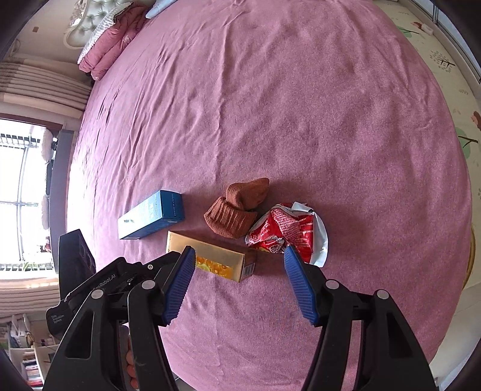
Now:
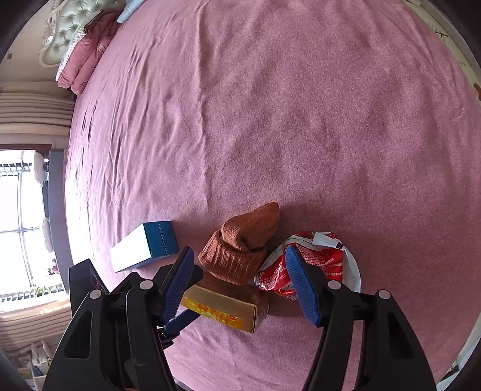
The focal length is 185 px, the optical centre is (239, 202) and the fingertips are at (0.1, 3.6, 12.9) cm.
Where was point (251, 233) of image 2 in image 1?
[248, 194]
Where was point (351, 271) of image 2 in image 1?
[321, 234]
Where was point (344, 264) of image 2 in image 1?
[315, 226]
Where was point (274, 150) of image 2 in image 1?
[270, 143]
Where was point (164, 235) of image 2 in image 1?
[175, 203]
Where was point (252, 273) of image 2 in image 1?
[244, 230]
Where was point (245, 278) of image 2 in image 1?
[238, 233]
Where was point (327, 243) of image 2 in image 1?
[302, 209]
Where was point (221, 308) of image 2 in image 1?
[216, 259]
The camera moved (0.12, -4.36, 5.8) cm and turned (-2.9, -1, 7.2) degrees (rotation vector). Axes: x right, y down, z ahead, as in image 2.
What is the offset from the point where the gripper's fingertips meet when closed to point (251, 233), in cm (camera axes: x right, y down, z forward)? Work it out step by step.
Match in image 1: (248, 194)
Lens distortion: small
Corrected for the turn = (248, 194) rotated by (2.9, 1, -7.2) degrees = (250, 183)
Shift in y = 183 - 233 = -50 px
Pixels from centre = 183 - 202 = -19 px
Depth = (focal length * move down - pixels from centre * move ahead) / shift = (185 * (-4.36) - (-19) * 5.8) / (-50) = (-806.6 - (-110.2)) / (-50) = -696.4 / (-50) = 13.9 cm
Right of the camera = (x - centre x) * depth / focal length = (251 - 239) * 13.9 / 185 = 0.9 cm
Down from the camera = (y - centre y) * depth / focal length = (233 - 202) * 13.9 / 185 = 2.3 cm
From the fingertips = (right, down, depth) - fingertips = (0.9, 2.3, 13.9) - (0.1, 3.6, 12.9) = (0.8, -1.3, 1.0) cm
Would closing now pinch that exact spot? maybe
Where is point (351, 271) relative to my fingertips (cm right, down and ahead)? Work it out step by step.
Match in image 1: (321, 234)
Lens distortion: too large to triangulate
Depth by eye ~ 11.6 cm
Right of the camera ~ 8.7 cm
Down from the camera ~ 5.4 cm
From the fingertips = (right, down, depth) - fingertips = (8.7, 5.4, 11.6) - (0.1, 3.6, 12.9) = (8.6, 1.8, -1.3) cm
Would closing now pinch that exact spot? no
